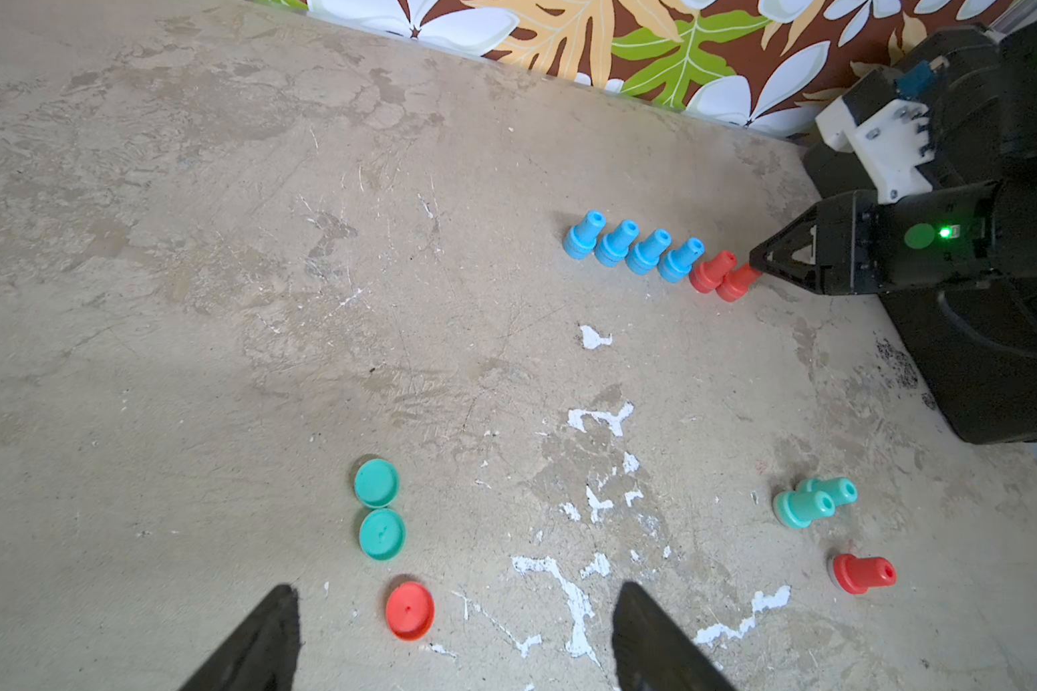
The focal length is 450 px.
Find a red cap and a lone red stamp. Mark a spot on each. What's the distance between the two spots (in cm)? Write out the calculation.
Red cap: pixel (409, 609), depth ≈ 24.6 cm
Lone red stamp: pixel (862, 573), depth ≈ 32.5 cm
Gap across the image ≈ 31.9 cm
Depth gap = 32.5 − 24.6 = 7.9 cm
Straight-line distance = √(gap across the image² + depth gap²) = √(31.9² + 7.9²) = 32.9 cm
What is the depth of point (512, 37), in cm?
52.4
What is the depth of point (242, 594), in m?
0.228
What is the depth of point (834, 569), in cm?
34.0
